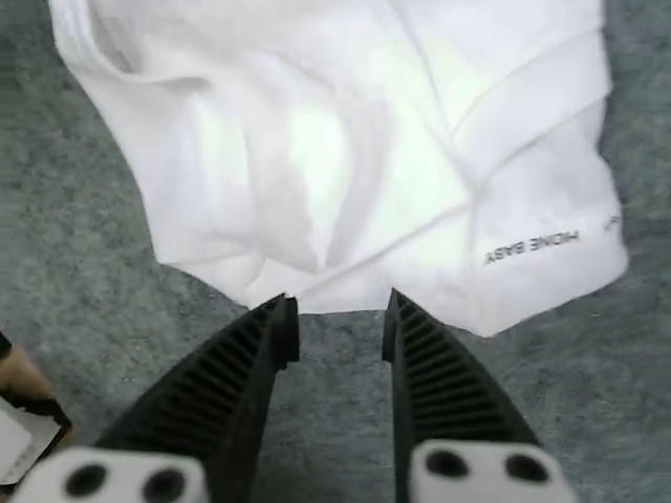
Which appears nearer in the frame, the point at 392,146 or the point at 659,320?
the point at 392,146

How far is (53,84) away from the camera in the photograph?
0.524ft

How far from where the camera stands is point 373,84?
135 mm

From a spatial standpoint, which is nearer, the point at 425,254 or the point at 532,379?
the point at 425,254

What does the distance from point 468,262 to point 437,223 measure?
18 mm

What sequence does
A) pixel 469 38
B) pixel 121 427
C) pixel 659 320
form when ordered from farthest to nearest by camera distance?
pixel 659 320, pixel 469 38, pixel 121 427

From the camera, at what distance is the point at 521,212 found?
146 millimetres

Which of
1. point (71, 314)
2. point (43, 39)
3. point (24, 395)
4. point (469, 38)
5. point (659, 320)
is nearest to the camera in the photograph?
point (469, 38)

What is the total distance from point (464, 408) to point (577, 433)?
0.157 metres

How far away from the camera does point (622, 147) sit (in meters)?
0.147

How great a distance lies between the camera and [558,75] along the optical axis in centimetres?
12.7

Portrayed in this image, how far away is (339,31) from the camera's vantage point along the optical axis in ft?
0.432

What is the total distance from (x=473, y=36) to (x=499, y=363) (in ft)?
0.423

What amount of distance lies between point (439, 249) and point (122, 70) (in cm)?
10.7

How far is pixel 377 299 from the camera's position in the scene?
0.166m

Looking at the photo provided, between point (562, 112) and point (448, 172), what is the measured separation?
3.3 cm

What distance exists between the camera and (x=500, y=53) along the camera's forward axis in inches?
5.06

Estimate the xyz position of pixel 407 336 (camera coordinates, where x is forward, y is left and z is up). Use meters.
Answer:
(0.112, -0.018, -0.022)

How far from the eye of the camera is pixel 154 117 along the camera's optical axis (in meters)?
0.142

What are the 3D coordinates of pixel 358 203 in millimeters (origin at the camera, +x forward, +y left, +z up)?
(143, -9, 12)

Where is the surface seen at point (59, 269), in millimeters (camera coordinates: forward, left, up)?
(201, 113, -10)

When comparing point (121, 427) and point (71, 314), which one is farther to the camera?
point (71, 314)

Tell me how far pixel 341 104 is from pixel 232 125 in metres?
0.032
